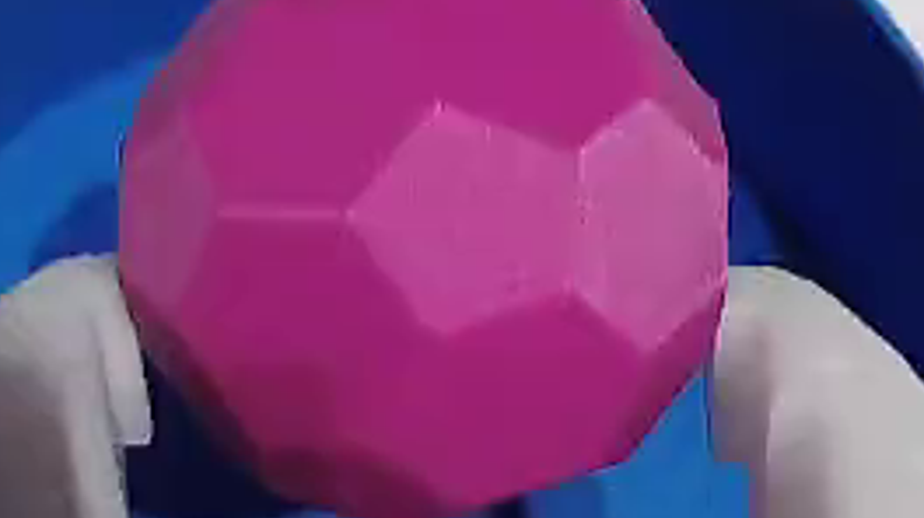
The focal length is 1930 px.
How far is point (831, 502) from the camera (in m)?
0.094
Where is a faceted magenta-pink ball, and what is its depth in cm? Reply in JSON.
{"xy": [428, 155], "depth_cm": 10.7}
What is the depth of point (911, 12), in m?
0.187
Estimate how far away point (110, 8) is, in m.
0.172
